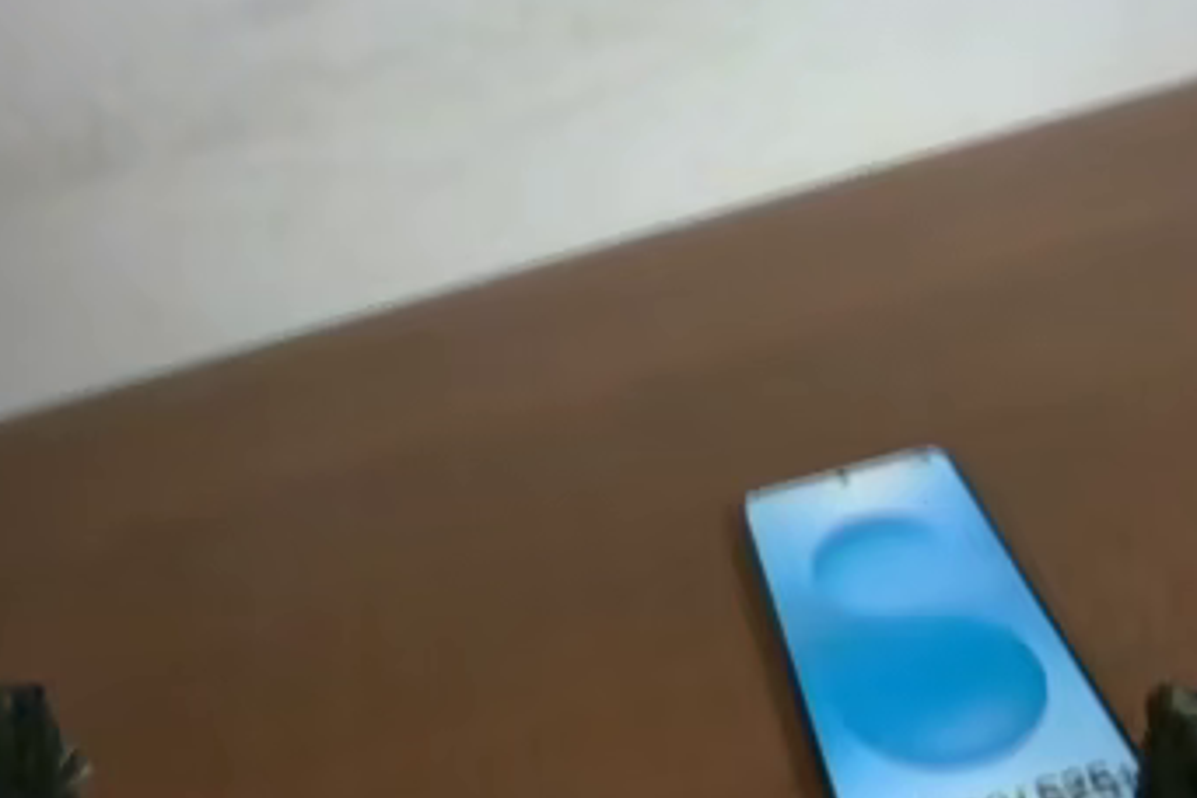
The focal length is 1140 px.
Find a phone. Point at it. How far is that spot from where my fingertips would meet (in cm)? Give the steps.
Where the fingertips would meet: at (610, 755), depth ≈ 9.5 cm
Phone: at (981, 768), depth ≈ 28.4 cm
Forward = object depth - fingertip depth = 28.4 - 9.5 = 18.9 cm
Right of the fingertips ≈ 9.1 cm
Down from the fingertips ≈ 7.0 cm
Distance = sqrt(forward^2 + right^2 + down^2) = sqrt(18.9^2 + 9.1^2 + 7.0^2) = 22.1 cm
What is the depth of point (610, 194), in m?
0.628
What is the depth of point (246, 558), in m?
0.453
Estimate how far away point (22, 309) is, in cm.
60.1
